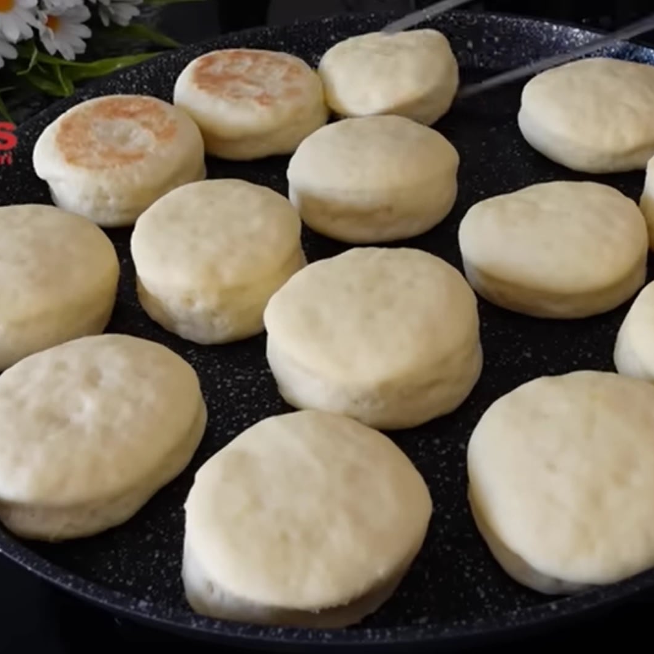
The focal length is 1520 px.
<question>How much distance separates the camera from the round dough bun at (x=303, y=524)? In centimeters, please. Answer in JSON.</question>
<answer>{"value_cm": 42.8}</answer>
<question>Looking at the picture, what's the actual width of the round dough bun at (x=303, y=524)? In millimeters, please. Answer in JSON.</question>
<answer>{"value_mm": 73}</answer>
